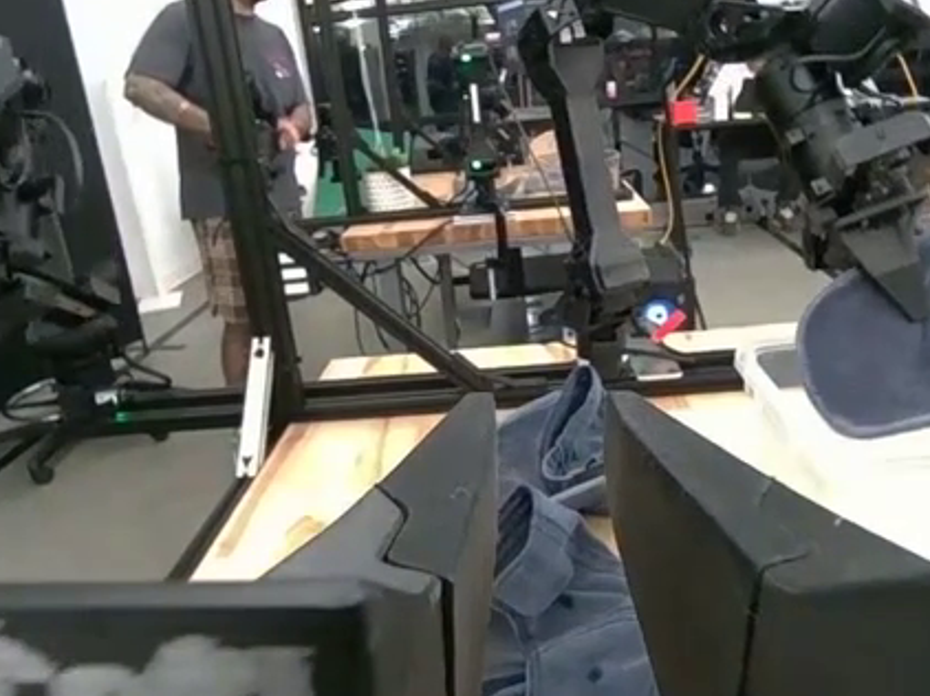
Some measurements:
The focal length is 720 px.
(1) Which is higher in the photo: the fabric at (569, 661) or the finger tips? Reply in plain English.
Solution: In the photo, the finger tips appear higher than the fabric at (569, 661).
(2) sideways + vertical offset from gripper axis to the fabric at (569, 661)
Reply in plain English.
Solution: It's 3.5 cm right and 29.7 cm down.
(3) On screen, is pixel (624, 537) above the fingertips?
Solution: No.
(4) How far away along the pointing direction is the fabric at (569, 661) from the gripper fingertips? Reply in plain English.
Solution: Close to 23.9 cm.
